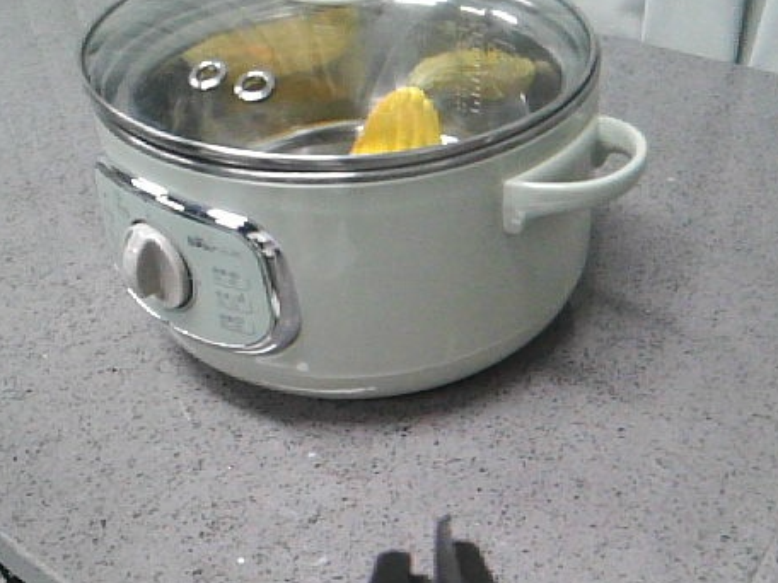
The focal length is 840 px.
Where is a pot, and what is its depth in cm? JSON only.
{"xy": [348, 188], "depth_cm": 31.7}
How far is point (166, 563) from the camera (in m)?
0.35
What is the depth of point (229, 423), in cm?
41.2
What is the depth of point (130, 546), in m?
0.36
